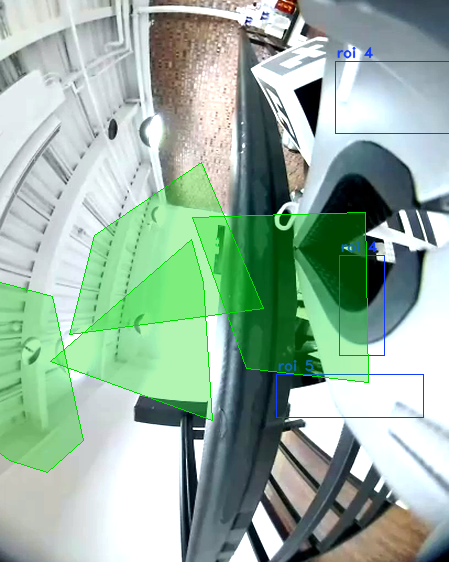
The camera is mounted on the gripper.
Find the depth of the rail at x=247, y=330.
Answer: 0.5 feet
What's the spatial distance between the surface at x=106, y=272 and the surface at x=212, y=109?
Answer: 13.5 feet
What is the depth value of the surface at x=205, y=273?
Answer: 17.9 feet
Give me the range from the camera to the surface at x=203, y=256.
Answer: 18.2 feet
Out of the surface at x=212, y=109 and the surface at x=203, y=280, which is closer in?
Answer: the surface at x=212, y=109
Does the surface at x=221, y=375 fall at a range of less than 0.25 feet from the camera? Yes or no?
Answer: no
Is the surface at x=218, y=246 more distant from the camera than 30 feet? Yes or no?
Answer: no
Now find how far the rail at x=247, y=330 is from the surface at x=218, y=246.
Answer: 18.8 feet
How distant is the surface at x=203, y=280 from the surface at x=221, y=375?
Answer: 17.4 feet
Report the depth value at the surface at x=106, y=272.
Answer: 10.5 feet
